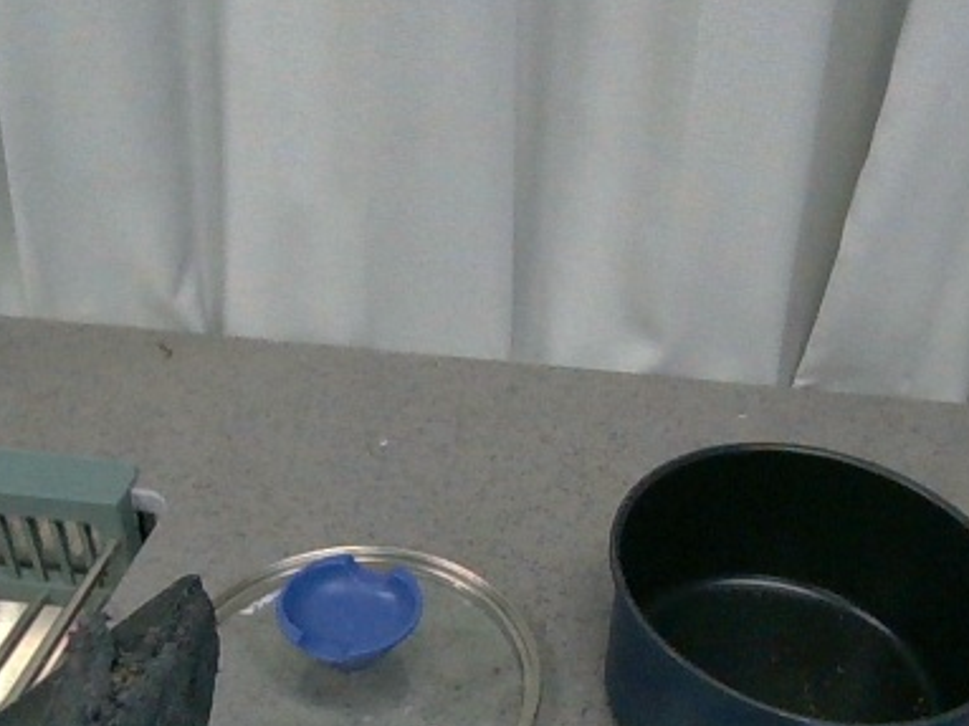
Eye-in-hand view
Query: How far to the side of the end effector does the pot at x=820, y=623 lie?
Result: Right 0.133 meters
Query: How far ahead of the fingertips, in the direction they point, is the pot?
Result: 0.309 meters
